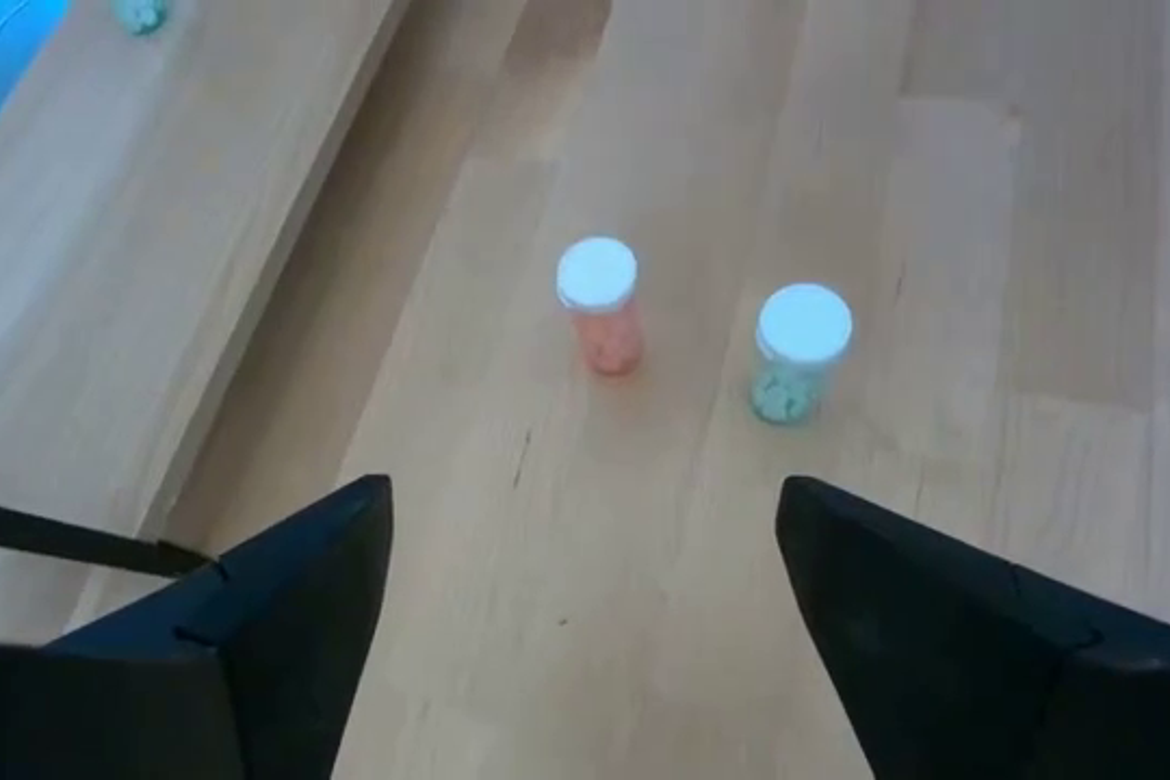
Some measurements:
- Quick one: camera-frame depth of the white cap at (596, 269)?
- approx. 23.2 cm
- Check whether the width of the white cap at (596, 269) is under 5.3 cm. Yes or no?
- yes
